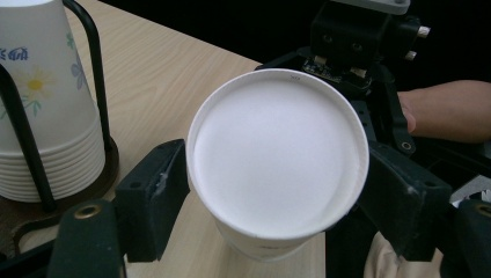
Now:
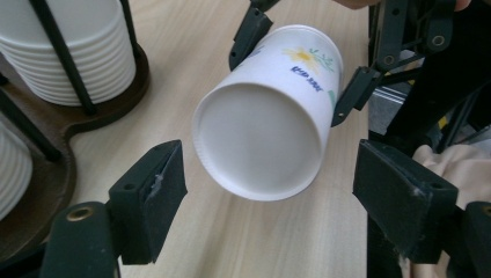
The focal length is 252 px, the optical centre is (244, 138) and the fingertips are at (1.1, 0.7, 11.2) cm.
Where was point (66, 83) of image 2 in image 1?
[30, 183]
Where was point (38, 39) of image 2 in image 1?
[12, 149]
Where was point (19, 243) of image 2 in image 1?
out of view
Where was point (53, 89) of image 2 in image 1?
[16, 188]
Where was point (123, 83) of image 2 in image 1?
[89, 178]
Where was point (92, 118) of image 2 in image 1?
[50, 215]
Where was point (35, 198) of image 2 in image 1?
out of view
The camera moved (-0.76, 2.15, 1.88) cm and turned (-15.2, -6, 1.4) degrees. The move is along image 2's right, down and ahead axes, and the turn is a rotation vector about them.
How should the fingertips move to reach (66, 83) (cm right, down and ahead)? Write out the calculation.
In image 1: (30, 183)
Lens distortion: small
With the camera's turn undone = (30, 183) rotated by (15.2, 6, -1.4) degrees = (75, 119)
Parallax in y = 119 - 83 = 36 px
Pixels from centre = 119 - 138 = -19 px
Depth = (focal length · move down - pixels from centre · move ahead) / parallax = (252 · 2.15 - (-19) · 1.88) / 36 = (541.8 - (-35.72)) / 36 = 577.52 / 36 = 16.0 cm
Right of the camera = (x - centre x) · depth / focal length = (66 - 244) · 16.0 / 252 = -11.3 cm
Down from the camera = (y - centre y) · depth / focal length = (83 - 138) · 16.0 / 252 = -3.5 cm
Offset = (right, down, depth) - fingertips = (-11.3, -3.5, 16.0) - (1.1, 0.7, 11.2) = (-12.4, -4.2, 4.8) cm
Between the fingers? no
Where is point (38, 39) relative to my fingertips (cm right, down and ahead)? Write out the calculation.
In image 1: (12, 149)
Lens distortion: small
With the camera's turn undone = (12, 149) rotated by (15.2, 6, -1.4) degrees = (52, 88)
Parallax in y = 88 - 39 = 49 px
Pixels from centre = 88 - 138 = -50 px
Depth = (focal length · move down - pixels from centre · move ahead) / parallax = (252 · 2.15 - (-50) · 1.88) / 49 = (541.8 - (-94)) / 49 = 635.8 / 49 = 13.0 cm
Right of the camera ≈ -10.8 cm
Down from the camera ≈ -5.2 cm
Offset = (right, down, depth) - fingertips = (-10.8, -5.2, 13.0) - (1.1, 0.7, 11.2) = (-11.9, -5.9, 1.8) cm
Between the fingers? no
